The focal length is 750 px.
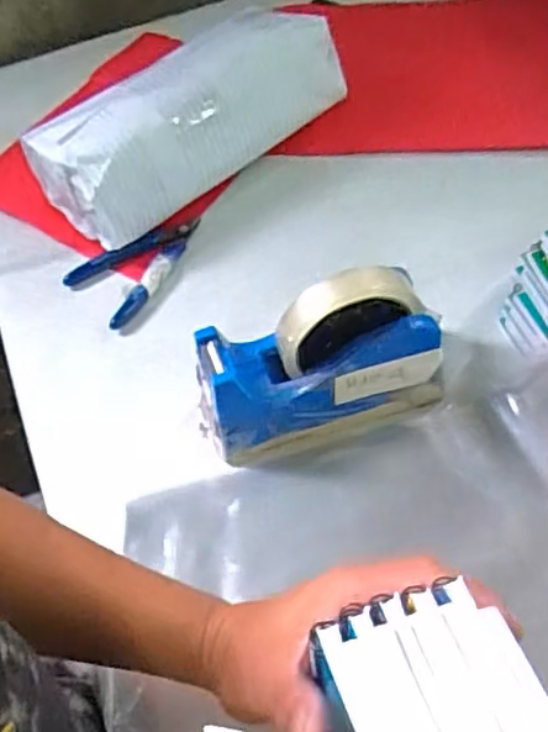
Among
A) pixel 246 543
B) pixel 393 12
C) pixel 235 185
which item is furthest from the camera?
pixel 393 12

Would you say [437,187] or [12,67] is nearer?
[437,187]

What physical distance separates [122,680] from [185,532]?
0.318 feet

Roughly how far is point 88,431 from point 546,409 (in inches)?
13.68

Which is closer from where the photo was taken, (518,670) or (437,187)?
(518,670)

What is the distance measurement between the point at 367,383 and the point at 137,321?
0.197 metres

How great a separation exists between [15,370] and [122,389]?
83 mm

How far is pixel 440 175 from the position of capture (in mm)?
648

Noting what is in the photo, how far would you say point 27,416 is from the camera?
591 millimetres

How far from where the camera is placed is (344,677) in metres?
0.242

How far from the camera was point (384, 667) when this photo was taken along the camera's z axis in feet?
0.793

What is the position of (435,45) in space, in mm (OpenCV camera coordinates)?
(159, -315, 758)

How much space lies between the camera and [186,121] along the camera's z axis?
599 millimetres

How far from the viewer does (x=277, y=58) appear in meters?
0.597

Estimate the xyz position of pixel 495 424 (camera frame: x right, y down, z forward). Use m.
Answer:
(0.152, 0.040, 0.510)

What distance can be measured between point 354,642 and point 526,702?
0.057 meters

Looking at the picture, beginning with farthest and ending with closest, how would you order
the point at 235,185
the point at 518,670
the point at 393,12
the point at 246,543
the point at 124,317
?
the point at 393,12 → the point at 235,185 → the point at 124,317 → the point at 246,543 → the point at 518,670

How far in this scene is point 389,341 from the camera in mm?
467

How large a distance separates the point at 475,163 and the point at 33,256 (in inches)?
15.07

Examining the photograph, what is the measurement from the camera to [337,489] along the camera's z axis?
0.498 meters

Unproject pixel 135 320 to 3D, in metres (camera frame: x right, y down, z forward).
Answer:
(-0.107, -0.034, 0.584)

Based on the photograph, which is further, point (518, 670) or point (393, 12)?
point (393, 12)

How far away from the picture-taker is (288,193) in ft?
2.147
